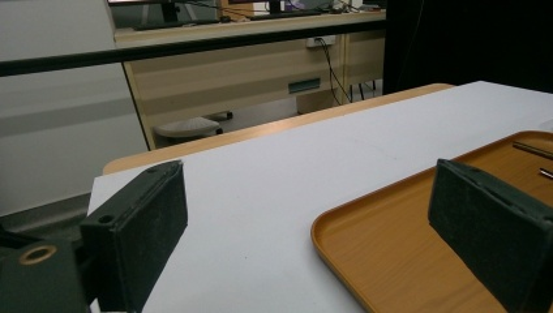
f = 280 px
Query: Between pixel <89, 144> and pixel <69, 189>, what's the distance?
A: 15.6 cm
B: 24.2 cm
Result: B
Query: Between pixel <183, 114> and the tray at <403, 254>, what's the distance?
A: 23.8 cm
B: 42.2 cm
C: 132.4 cm
D: 74.8 cm
Result: C
Query: Between pixel <296, 162> and pixel <234, 166>, what's the distance?
A: 1.8 cm
B: 8.3 cm
C: 3.9 cm
D: 18.0 cm
Result: B
Query: Between pixel <107, 33> and pixel <241, 183>, what's the distance?
A: 205.8 cm
B: 115.1 cm
Result: B
Query: I want the one farther from the camera, the tray at <403, 254> or pixel <183, 114>.
A: pixel <183, 114>
B: the tray at <403, 254>
Result: A
Query: Give the range difference of pixel <107, 33> relative to pixel <234, 166>.
A: 75.6 cm
B: 47.7 cm
C: 119.8 cm
Result: A
Query: What is the distance between the camera and pixel <89, 144>?
A: 123.0 cm
B: 220.1 cm
Result: A
Query: Please verify whether the lens is less than 80 cm from pixel <241, 183>.
A: No
B: Yes
Result: B
